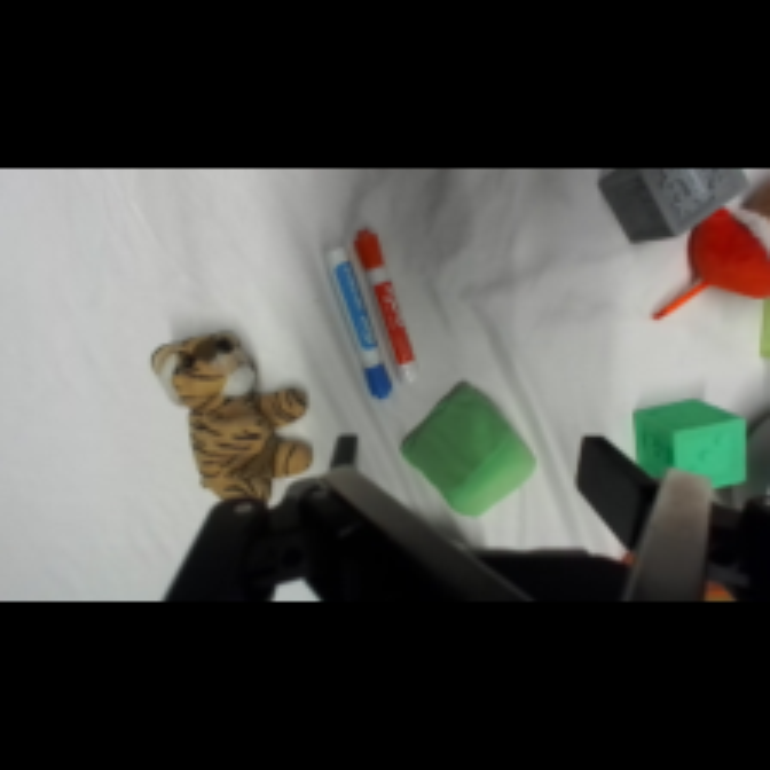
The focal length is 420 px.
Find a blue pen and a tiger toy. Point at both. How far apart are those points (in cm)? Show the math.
Blue pen: pixel (342, 276), depth ≈ 32.1 cm
Tiger toy: pixel (238, 452), depth ≈ 29.5 cm
Gap across the image ≈ 14.9 cm
Depth gap = 32.1 − 29.5 = 2.6 cm
Straight-line distance = √(gap across the image² + depth gap²) = √(14.9² + 2.6²) = 15.1 cm
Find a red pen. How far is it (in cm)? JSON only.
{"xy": [366, 245], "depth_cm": 31.4}
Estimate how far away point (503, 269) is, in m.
0.331
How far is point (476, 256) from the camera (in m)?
0.328
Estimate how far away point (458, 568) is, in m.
0.074
